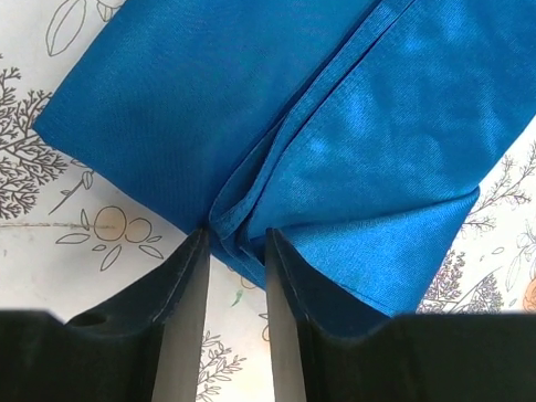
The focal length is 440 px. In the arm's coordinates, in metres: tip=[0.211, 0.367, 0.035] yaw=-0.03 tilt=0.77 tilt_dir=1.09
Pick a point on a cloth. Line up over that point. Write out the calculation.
Cloth: pixel (339, 112)
Spot straight below the gripper: (226, 230)
Error right in the image: about 0.046 m
Error up in the image: about 0.041 m
Image right, in the arm's axes = (cos(yaw), sin(yaw)) = (cos(-0.03), sin(-0.03)) = (1.000, -0.030)
Image up, in the arm's axes = (-sin(yaw), cos(yaw)) = (0.030, 1.000)
Move = error right * image right + error up * image up = 0.046 * (1.000, -0.030) + 0.041 * (0.030, 1.000) = (0.047, 0.040) m
New position = tip + move = (0.211, 0.367) + (0.047, 0.040) = (0.258, 0.407) m
Distance to move = sqrt(0.047^2 + 0.040^2) = 0.062 m
Lined up before the move (within 0.02 m)? 0.062 >= 0.02, so no
